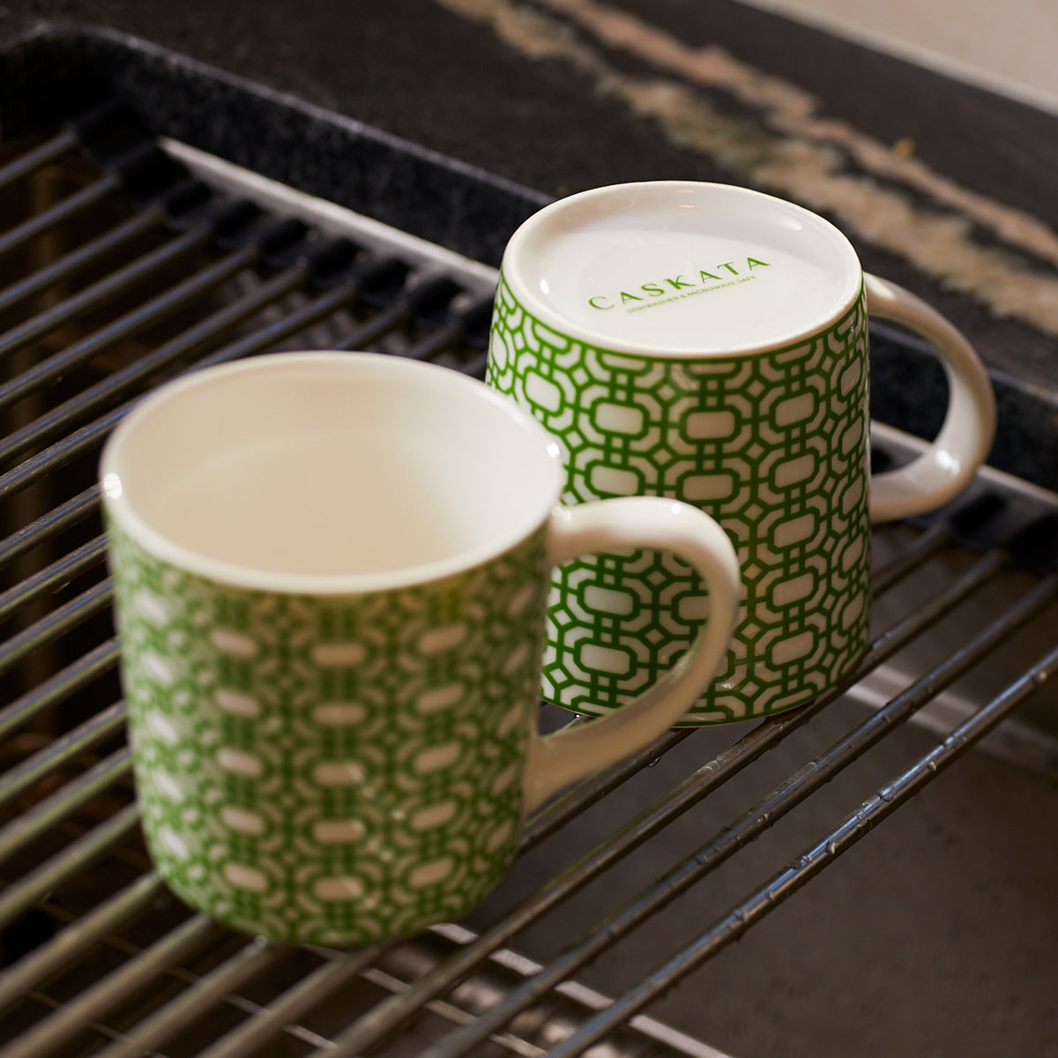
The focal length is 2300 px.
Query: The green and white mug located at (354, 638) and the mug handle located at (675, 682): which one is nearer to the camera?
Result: The green and white mug
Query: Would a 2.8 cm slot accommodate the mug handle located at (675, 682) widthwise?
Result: No
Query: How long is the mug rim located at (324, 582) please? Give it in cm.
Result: About 8.5 cm
